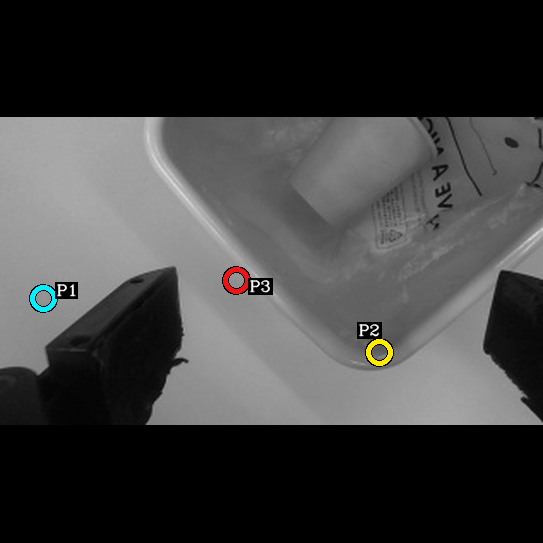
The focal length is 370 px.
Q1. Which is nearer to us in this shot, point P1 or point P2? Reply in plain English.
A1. Pretty sure it's point P2.

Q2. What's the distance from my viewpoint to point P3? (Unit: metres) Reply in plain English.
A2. Close to 0.306 m.

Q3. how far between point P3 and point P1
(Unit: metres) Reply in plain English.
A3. I'd say 0.158 m.

